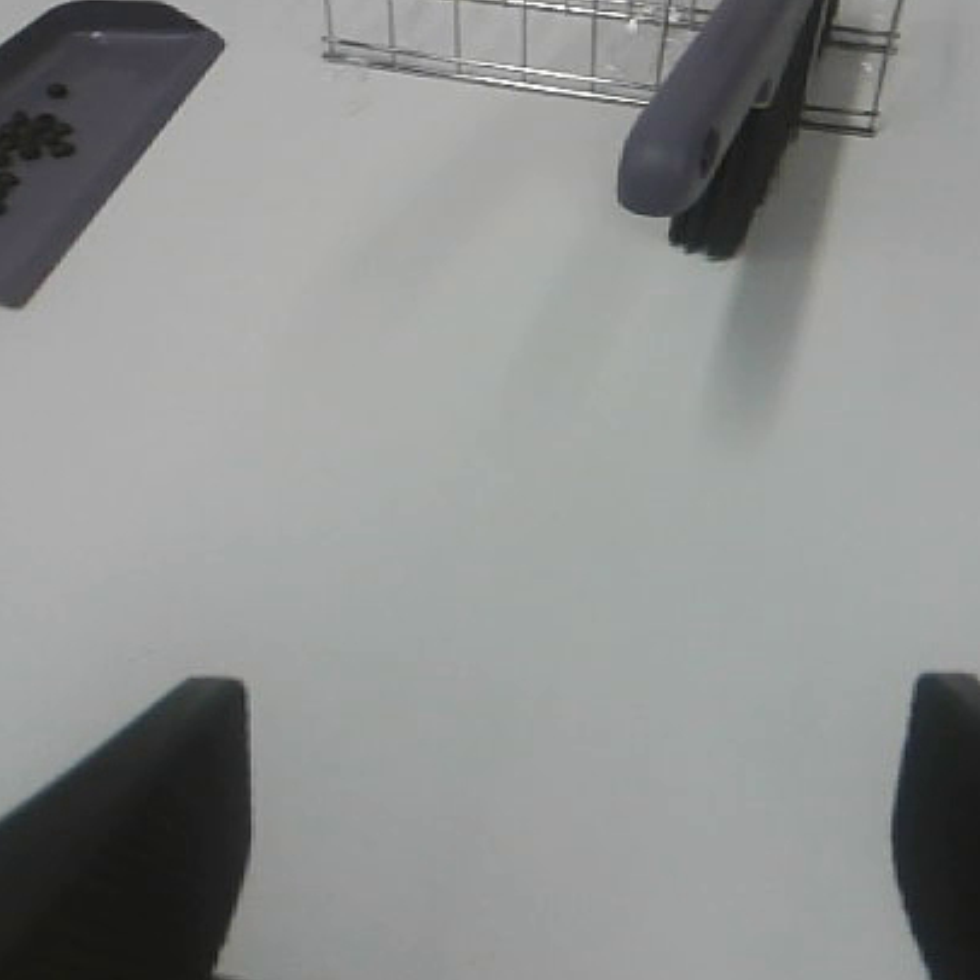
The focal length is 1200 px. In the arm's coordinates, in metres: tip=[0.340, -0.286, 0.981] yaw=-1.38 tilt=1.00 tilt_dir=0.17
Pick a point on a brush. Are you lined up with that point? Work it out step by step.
Brush: at (732, 66)
Where the gripper would land, going straight down: below the image
Gap right in the image ~ 0.068 m
Gap up in the image ~ 0.323 m
Image right, in the arm's axes = (cos(yaw), sin(yaw)) = (cos(-1.38), sin(-1.38)) = (0.190, -0.982)
Image up, in the arm's axes = (-sin(yaw), cos(yaw)) = (0.982, 0.190)
Move = gap right * image right + gap up * image up = 0.068 * (0.190, -0.982) + 0.323 * (0.982, 0.190) = (0.330, -0.005) m
New position = tip + move = (0.340, -0.286) + (0.330, -0.005) = (0.670, -0.291) m
Length of the move = sqrt(0.330**2 + (-0.005)**2) = 0.330 m
Lined up (within 0.02 m)? 0.330 >= 0.02, so no
